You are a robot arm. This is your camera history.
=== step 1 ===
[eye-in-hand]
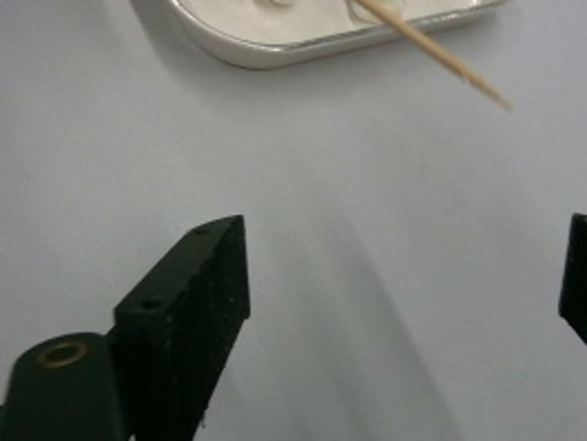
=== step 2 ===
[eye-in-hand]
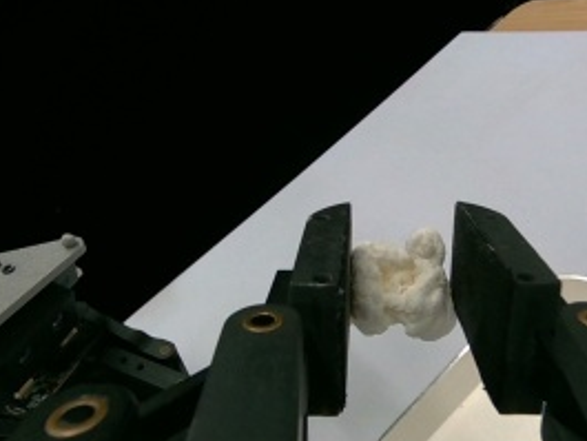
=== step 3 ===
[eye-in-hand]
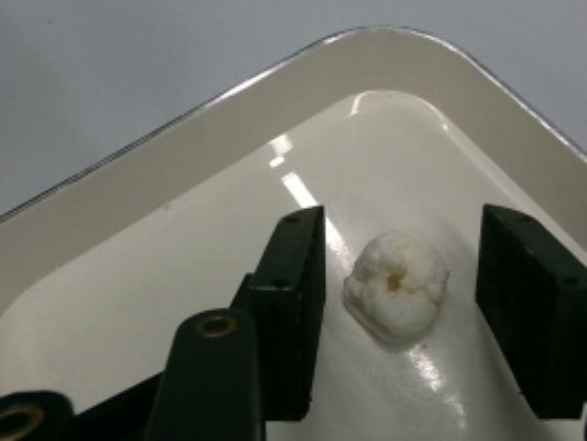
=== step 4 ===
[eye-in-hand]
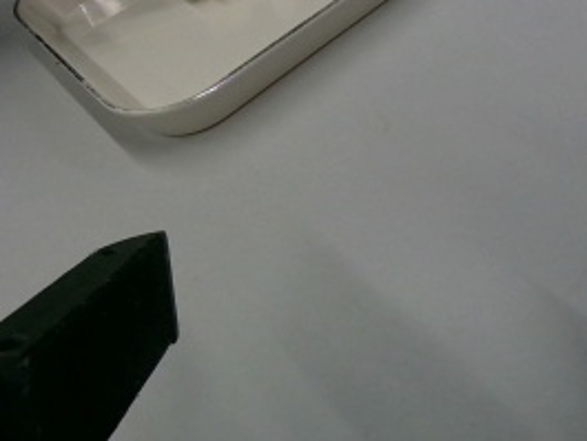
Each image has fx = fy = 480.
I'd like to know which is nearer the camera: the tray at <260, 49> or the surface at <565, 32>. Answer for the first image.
the tray at <260, 49>
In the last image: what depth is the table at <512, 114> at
14.8 cm
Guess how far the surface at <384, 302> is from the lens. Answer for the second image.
8.9 cm
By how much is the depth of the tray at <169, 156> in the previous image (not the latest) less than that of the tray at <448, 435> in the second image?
9.3 cm
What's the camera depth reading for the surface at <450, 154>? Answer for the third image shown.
12.7 cm
